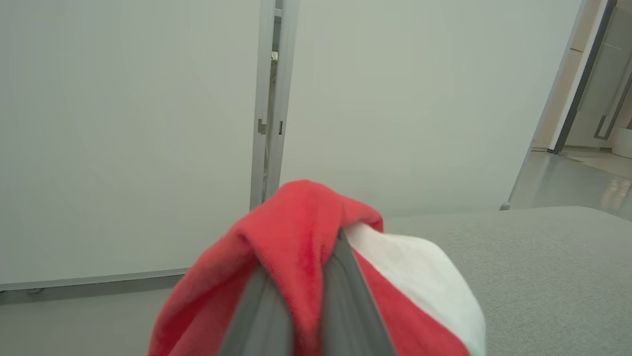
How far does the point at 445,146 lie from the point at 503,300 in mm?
621

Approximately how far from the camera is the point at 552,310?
1.241 feet

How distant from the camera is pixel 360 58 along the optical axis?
0.74 m

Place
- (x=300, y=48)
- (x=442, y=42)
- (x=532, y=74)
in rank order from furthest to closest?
1. (x=532, y=74)
2. (x=442, y=42)
3. (x=300, y=48)

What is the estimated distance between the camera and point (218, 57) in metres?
0.65

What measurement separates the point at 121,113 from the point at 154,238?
325 mm

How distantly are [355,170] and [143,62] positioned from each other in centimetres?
59.8

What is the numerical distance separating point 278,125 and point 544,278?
0.62 meters

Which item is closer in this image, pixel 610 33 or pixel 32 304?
pixel 32 304

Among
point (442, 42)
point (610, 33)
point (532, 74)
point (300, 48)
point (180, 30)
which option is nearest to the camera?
point (180, 30)

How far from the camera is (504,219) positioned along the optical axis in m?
0.67

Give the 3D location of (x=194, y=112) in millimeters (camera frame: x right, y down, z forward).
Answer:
(-287, -157, 668)

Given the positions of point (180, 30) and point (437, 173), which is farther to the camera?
point (437, 173)

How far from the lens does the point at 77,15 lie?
0.52 metres

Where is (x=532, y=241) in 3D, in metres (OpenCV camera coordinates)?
(0.430, 0.126, 0.572)

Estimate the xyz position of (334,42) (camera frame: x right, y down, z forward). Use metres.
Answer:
(0.045, -0.327, 0.706)

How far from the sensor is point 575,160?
3212mm

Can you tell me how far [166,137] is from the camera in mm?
664

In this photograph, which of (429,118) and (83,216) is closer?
(83,216)

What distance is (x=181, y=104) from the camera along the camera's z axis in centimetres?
65.3

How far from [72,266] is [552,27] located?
1522mm

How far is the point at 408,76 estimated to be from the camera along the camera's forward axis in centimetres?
79.9

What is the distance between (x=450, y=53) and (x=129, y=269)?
1059 mm
